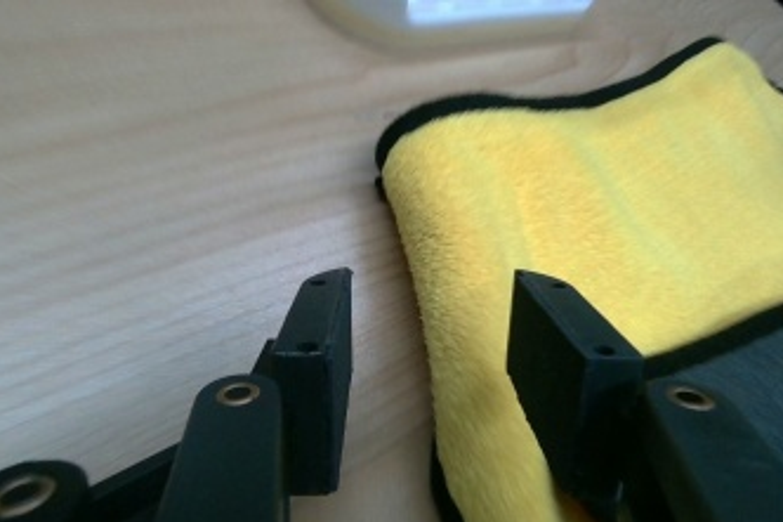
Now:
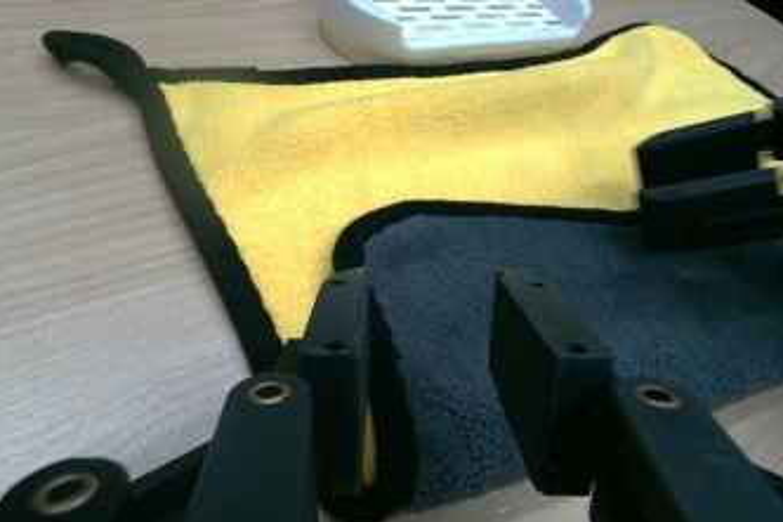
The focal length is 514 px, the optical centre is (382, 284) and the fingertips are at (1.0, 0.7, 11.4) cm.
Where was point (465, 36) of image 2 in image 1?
[471, 8]
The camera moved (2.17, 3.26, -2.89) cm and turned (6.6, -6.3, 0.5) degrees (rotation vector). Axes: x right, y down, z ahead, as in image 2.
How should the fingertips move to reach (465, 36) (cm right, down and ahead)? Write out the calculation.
Match in image 1: (471, 8)
Lens distortion: small
Without the rotation = (471, 8) rotated by (-6.6, 6.3, -0.5) degrees = (522, 74)
Shift in x = 522 - 465 = 57 px
Pixels from centre = 522 - 382 = 140 px
Depth = (focal length * move right - pixels from centre * move ahead) / shift = (514 * 2.17 - 140 * (-2.89)) / 57 = (1115.38 - (-404.6)) / 57 = 1519.98 / 57 = 26.7 cm
Right of the camera = (x - centre x) * depth / focal length = (465 - 382) * 26.7 / 514 = 4.3 cm
Down from the camera = (y - centre y) * depth / focal length = (36 - 284) * 26.7 / 514 = -12.9 cm
Offset = (right, down, depth) - fingertips = (4.3, -12.9, 26.7) - (1.0, 0.7, 11.4) = (3.3, -13.6, 15.3) cm
Is that point where the fingertips would close? no
